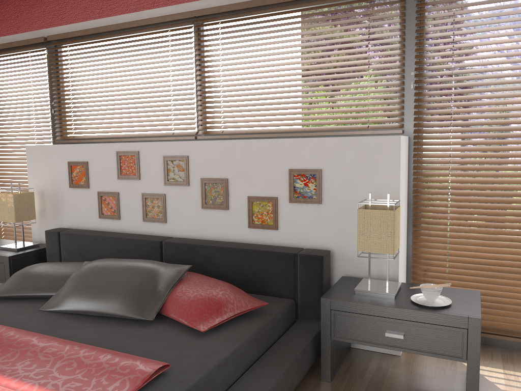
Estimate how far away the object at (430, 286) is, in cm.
207.7
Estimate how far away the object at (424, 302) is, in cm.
209.7
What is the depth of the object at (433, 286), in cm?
209.3
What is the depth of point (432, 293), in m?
2.059
